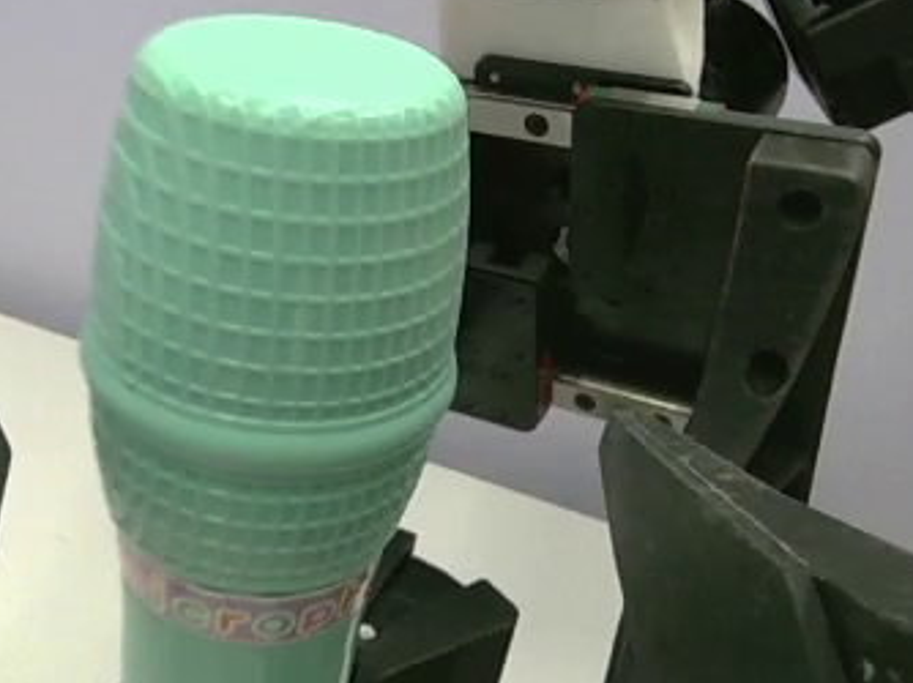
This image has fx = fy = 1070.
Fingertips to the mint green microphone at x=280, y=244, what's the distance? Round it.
5 centimeters.
